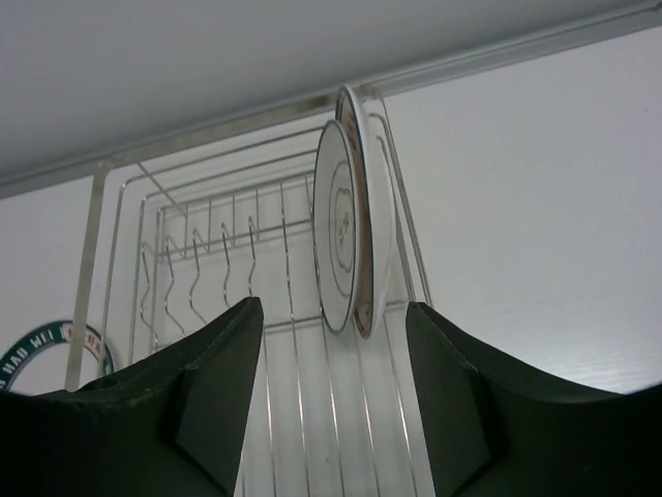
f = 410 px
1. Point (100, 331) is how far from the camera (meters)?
approx. 0.474 m
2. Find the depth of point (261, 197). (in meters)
approx. 0.495 m
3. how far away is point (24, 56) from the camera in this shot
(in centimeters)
approx. 47.7 cm
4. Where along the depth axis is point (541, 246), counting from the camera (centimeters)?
approx. 39.8 cm
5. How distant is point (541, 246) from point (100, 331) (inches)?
approx. 19.5 in
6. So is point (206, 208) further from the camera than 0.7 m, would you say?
nope
